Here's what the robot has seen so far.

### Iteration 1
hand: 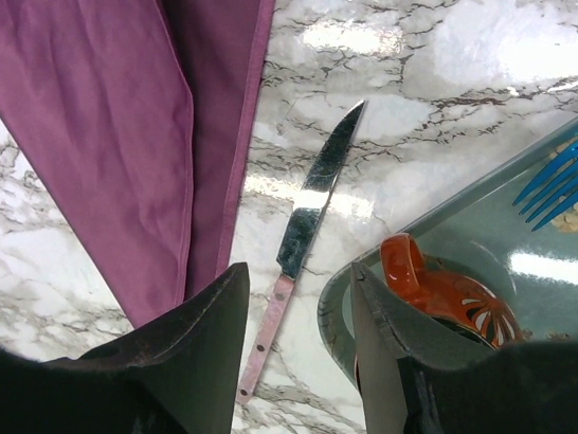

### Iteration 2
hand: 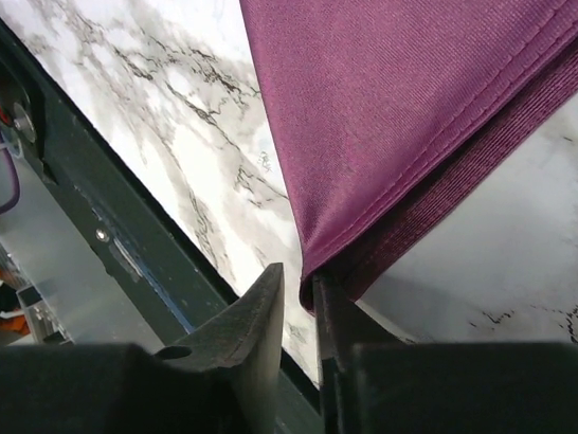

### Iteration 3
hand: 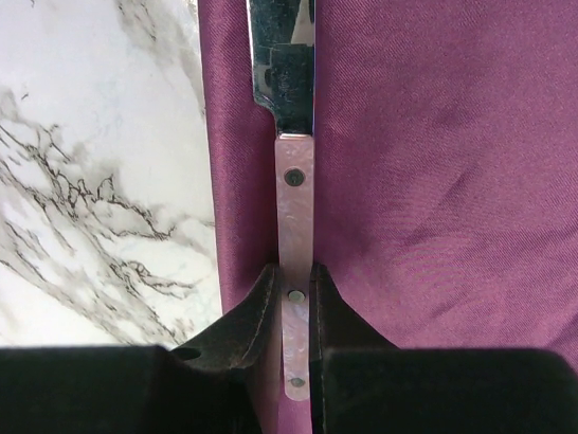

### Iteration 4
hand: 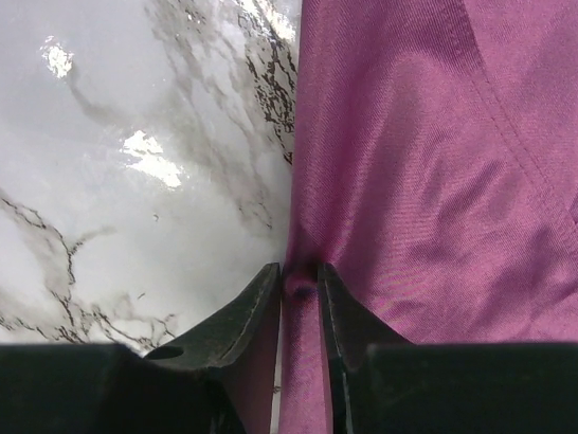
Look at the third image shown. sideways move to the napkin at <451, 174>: right by 4.8 cm
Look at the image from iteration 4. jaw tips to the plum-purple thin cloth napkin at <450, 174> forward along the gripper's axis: 2.3 cm
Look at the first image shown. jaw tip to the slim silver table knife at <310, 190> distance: 10.7 cm
